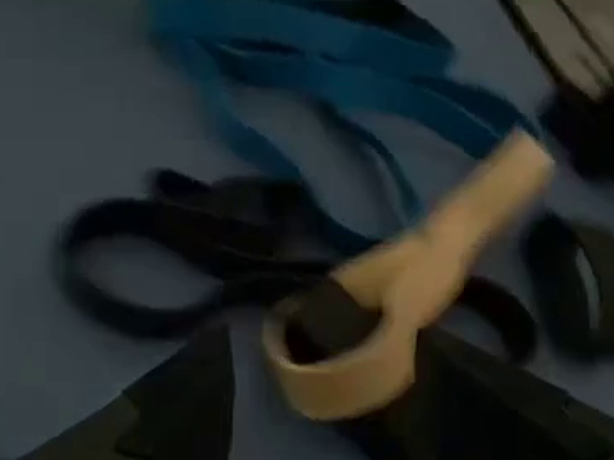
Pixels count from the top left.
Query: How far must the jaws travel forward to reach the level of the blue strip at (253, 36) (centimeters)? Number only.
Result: 15.0
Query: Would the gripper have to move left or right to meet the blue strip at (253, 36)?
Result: left
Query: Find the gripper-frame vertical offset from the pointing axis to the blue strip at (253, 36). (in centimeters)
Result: 6.6 up
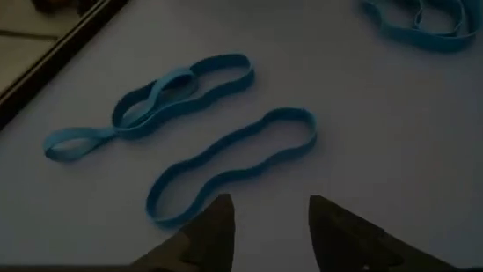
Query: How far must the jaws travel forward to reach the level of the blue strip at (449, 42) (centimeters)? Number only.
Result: 19.1
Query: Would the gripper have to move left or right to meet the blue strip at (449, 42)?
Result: right
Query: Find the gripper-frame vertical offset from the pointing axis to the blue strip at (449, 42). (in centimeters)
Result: 7.0 up
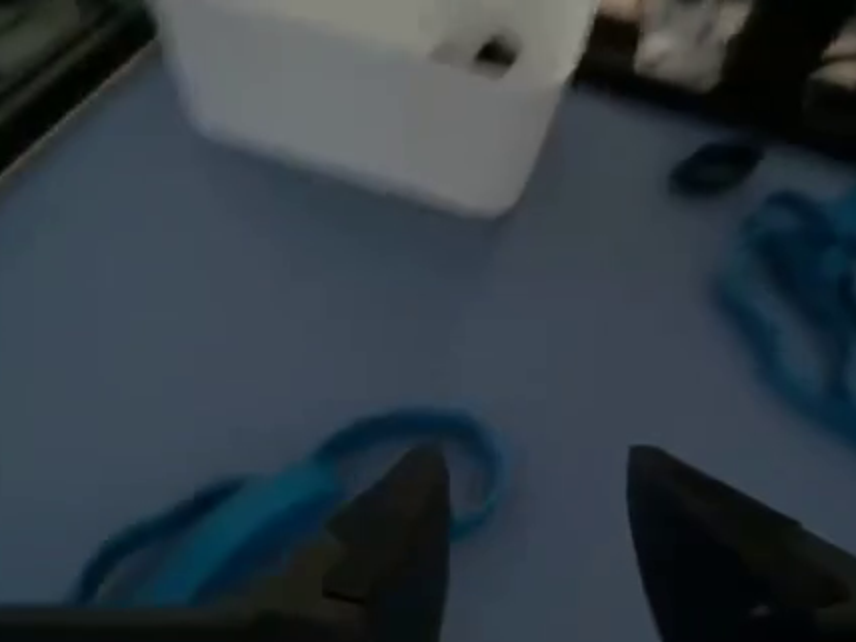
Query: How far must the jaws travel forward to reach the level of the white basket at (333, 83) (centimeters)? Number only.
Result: 21.3
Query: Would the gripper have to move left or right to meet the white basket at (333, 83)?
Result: left
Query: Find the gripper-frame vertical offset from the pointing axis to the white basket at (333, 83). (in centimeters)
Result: 7.6 up
